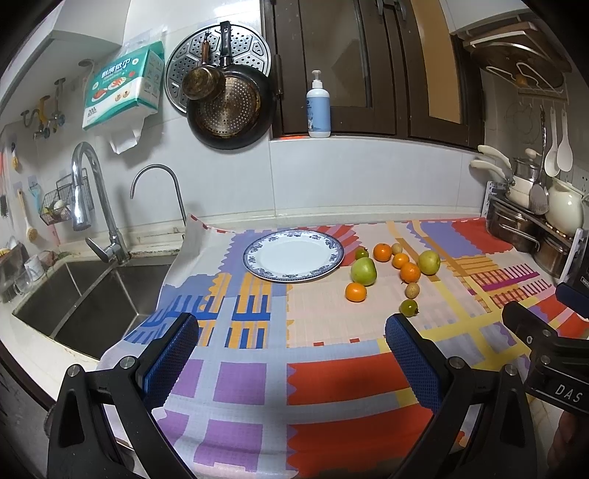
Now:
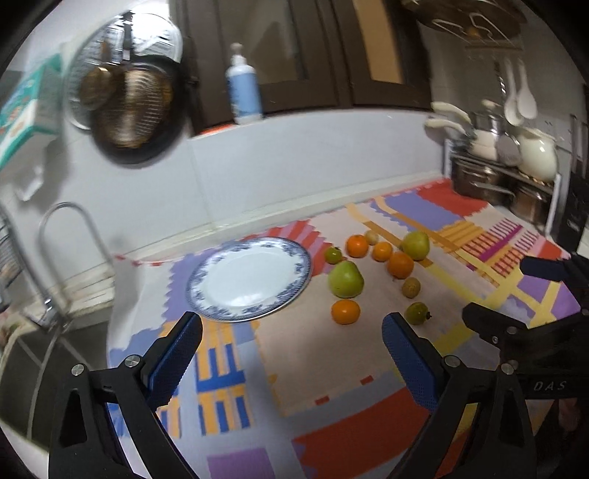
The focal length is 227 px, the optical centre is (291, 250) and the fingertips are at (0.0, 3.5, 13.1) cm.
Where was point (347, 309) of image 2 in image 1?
[357, 290]
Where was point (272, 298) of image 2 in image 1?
[307, 272]
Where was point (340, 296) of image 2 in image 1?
[356, 281]
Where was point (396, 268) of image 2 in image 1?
[405, 274]
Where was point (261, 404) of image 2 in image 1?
[275, 336]
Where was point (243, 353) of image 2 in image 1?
[274, 302]
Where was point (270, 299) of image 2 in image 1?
[305, 272]
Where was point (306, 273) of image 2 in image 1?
[337, 261]
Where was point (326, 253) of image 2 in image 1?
[357, 252]
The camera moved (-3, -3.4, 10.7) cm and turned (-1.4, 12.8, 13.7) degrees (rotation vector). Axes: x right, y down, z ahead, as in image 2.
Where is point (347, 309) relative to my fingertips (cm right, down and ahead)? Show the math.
In image 1: (357, 290)
Lens distortion: small
With the camera's turn undone = (357, 290) rotated by (1.4, -12.8, -13.7) degrees = (311, 273)
Disparity in x = 311 - 347 = -36 px
Pixels from centre = 311 - 291 = 20 px
Depth = (focal length × move right - pixels from centre × move ahead) / disparity = (227 × (-3) - 20 × 10.7) / (-36) = (-681 - 214) / (-36) = -895 / (-36) = 24.9 cm
Right of the camera ≈ 6.4 cm
Down from the camera ≈ 6.8 cm
Offset = (right, down, depth) - fingertips = (6.4, 6.8, 24.9) - (0.0, 3.5, 13.1) = (6.4, 3.3, 11.8) cm
Between the fingers? no
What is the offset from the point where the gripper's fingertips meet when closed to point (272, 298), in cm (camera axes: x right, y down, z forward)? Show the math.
In image 1: (307, 272)
Lens distortion: small
With the camera's turn undone = (307, 272) rotated by (1.4, -12.8, -13.7) degrees = (261, 268)
Disparity in y = 268 - 298 = -30 px
Pixels from centre = 268 - 250 = 18 px
Depth = (focal length × move down - pixels from centre × move ahead) / disparity = (227 × (-3.4) - 18 × 10.7) / (-30) = (-771.8 - 192.6) / (-30) = -964.4 / (-30) = 32.1 cm
Right of the camera = (x - centre x) × depth / focal length = (272 - 291) × 32.1 / 227 = -2.7 cm
Down from the camera = (y - centre y) × depth / focal length = (298 - 250) × 32.1 / 227 = 6.8 cm
Offset = (right, down, depth) - fingertips = (-2.7, 6.8, 32.1) - (0.0, 3.5, 13.1) = (-2.7, 3.3, 19.0) cm
Between the fingers? no
